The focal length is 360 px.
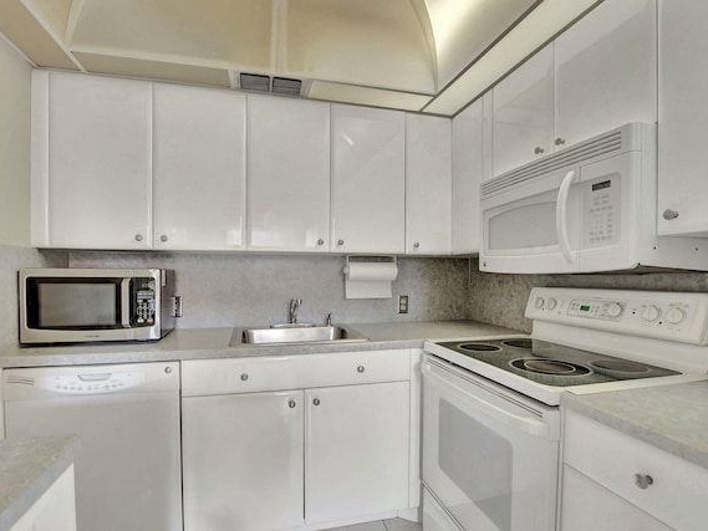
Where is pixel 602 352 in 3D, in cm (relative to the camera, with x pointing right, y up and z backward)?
(98, -34, -143)

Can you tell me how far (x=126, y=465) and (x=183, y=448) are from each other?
0.22m

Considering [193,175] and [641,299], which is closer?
[641,299]

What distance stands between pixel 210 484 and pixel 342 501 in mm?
596

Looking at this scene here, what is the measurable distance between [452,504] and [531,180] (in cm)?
133

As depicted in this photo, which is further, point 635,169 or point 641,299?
point 641,299

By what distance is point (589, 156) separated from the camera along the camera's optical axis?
1.20 meters

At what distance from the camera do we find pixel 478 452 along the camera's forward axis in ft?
4.27

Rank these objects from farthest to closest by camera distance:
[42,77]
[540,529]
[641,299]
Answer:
1. [42,77]
2. [641,299]
3. [540,529]

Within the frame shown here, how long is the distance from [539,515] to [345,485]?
3.02 ft

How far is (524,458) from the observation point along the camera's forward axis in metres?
1.08

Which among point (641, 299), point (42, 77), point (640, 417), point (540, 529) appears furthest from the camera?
point (42, 77)

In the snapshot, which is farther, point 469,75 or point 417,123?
point 417,123

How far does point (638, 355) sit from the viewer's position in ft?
4.27

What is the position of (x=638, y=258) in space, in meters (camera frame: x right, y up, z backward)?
(0.83, 0.02, -1.07)

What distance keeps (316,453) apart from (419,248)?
46.3 inches

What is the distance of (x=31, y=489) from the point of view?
519 millimetres

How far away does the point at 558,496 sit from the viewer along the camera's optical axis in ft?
3.25

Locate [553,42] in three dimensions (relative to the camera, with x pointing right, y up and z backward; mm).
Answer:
(764, 856, -1402)

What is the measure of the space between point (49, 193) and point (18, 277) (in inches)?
15.5

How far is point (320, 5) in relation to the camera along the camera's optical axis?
1701 mm

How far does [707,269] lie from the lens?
114cm

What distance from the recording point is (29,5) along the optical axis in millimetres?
1252
